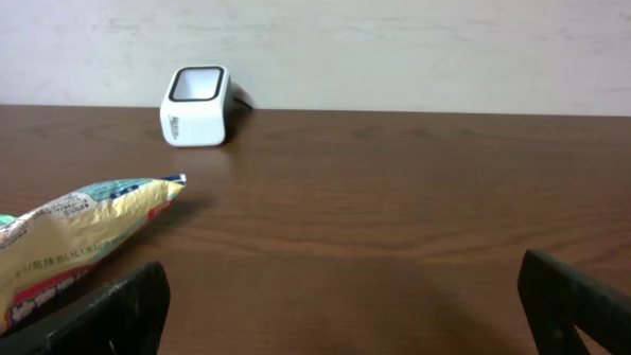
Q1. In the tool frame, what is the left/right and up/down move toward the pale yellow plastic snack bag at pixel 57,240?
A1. left 20.4 centimetres and down 8.3 centimetres

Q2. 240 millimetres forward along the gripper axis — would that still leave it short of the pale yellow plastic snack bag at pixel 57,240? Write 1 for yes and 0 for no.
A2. 0

